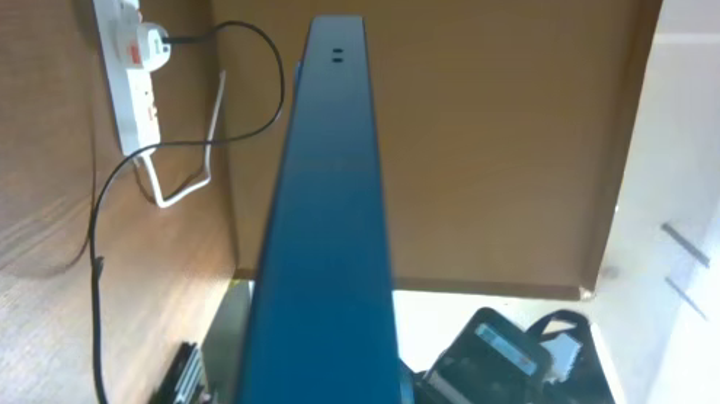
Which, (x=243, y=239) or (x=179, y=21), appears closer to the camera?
(x=179, y=21)

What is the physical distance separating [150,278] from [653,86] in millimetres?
2436

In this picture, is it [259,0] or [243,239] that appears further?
[243,239]

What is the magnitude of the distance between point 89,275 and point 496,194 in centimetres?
75.5

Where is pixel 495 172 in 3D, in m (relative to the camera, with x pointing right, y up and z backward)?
(0.271, 0.060, -0.959)

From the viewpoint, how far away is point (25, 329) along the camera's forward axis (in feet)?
1.276

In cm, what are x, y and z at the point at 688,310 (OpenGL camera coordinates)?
(188.1, -62.1, -274.0)

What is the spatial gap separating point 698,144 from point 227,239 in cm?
243.0

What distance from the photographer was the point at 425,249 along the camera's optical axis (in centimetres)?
103.9

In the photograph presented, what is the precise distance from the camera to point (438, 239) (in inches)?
40.43

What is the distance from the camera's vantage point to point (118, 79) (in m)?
0.514

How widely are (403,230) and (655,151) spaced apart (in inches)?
78.14

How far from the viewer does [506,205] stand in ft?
3.241

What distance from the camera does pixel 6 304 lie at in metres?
0.366

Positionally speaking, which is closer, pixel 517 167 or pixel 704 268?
pixel 517 167

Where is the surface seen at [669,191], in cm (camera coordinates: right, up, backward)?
(160.6, 5.6, -248.4)

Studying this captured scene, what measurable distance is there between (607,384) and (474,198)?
0.712 m

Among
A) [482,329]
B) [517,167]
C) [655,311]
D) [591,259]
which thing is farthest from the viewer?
[655,311]

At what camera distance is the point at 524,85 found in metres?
0.889

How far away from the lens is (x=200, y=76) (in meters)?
0.797

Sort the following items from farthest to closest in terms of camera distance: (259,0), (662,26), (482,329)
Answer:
(662,26) → (259,0) → (482,329)

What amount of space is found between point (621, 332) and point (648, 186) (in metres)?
0.935

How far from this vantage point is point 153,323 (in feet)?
2.074
